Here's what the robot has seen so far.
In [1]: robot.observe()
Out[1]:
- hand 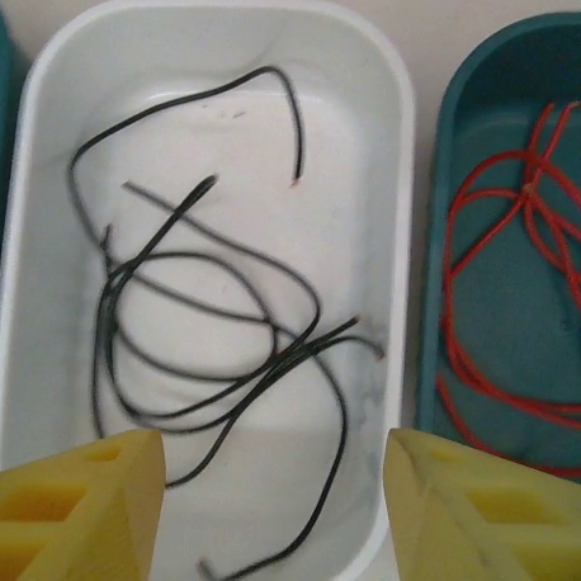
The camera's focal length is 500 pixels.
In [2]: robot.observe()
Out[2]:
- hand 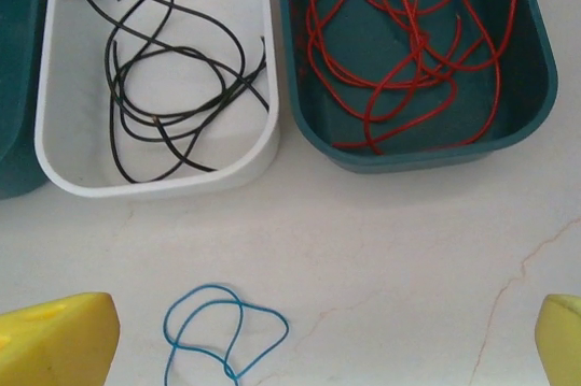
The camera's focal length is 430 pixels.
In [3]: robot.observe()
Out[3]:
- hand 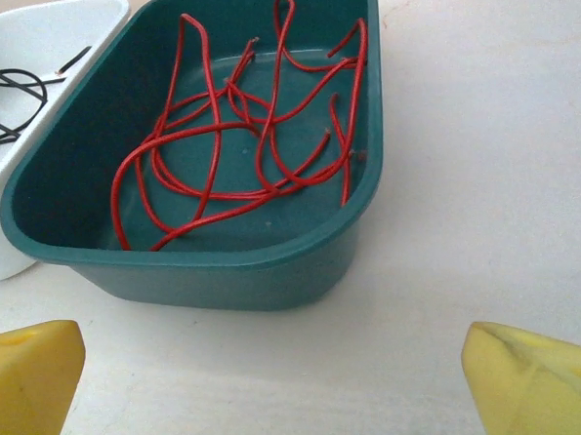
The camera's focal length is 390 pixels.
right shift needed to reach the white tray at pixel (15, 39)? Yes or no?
no

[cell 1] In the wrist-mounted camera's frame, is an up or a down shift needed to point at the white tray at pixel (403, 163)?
up

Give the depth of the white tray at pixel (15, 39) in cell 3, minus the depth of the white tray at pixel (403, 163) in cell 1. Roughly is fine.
14 cm

